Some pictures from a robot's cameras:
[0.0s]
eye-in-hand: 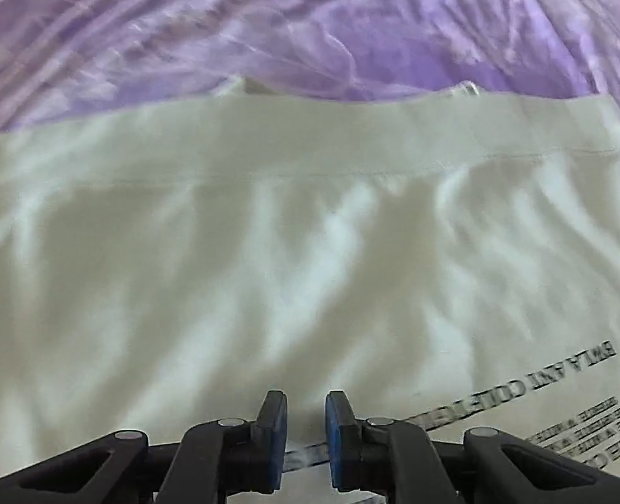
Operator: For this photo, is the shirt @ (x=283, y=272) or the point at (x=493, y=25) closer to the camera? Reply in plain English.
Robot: The shirt @ (x=283, y=272), it seems.
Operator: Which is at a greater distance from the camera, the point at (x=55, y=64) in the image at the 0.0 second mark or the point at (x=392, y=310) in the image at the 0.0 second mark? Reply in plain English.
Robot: The point at (x=55, y=64) in the image at the 0.0 second mark is further away.
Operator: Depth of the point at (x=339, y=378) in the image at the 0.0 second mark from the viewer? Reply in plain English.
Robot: Approximately 6.7 inches.
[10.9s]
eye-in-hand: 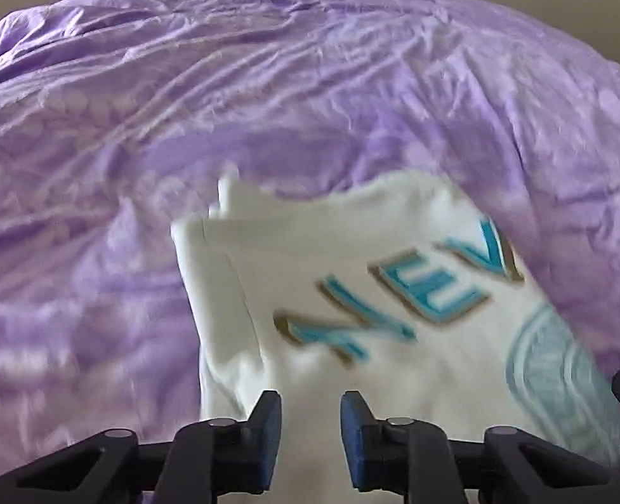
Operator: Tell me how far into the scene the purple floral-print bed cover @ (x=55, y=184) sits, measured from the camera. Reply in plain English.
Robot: The purple floral-print bed cover @ (x=55, y=184) sits about 16.0 inches away.
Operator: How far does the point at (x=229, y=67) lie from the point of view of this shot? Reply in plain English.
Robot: Estimated at 24.5 inches.
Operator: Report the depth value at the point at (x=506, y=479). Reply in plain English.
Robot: Estimated at 2.9 inches.
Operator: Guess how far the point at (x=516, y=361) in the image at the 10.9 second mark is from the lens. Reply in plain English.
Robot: Estimated at 10.7 inches.
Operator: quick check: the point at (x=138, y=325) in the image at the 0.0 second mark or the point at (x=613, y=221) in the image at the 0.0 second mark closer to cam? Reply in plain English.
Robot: The point at (x=138, y=325) in the image at the 0.0 second mark.
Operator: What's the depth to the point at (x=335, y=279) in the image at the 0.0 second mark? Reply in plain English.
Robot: It's about 8.0 inches away.
